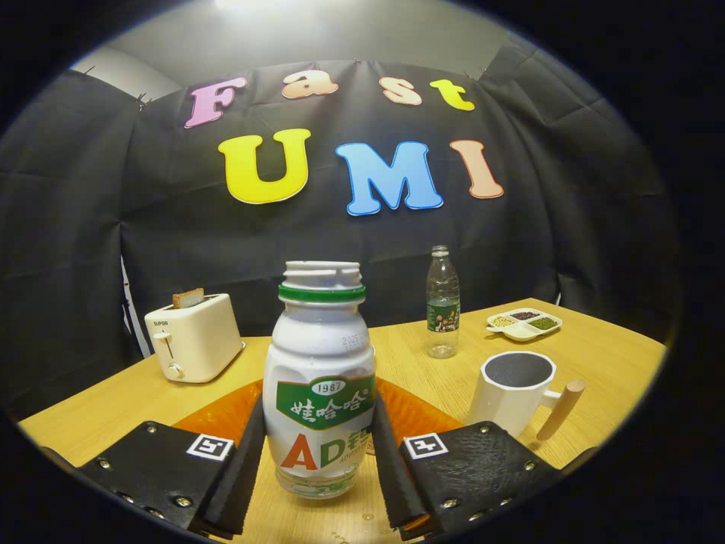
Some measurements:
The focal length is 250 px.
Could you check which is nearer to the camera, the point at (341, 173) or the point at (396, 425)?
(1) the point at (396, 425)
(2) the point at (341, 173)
(1) the point at (396, 425)
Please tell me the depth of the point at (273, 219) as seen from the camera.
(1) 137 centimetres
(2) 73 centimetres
(2) 73 centimetres
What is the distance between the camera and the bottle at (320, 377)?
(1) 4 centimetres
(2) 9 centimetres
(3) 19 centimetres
(2) 9 centimetres
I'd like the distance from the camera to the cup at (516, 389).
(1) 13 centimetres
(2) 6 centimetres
(1) 13 centimetres
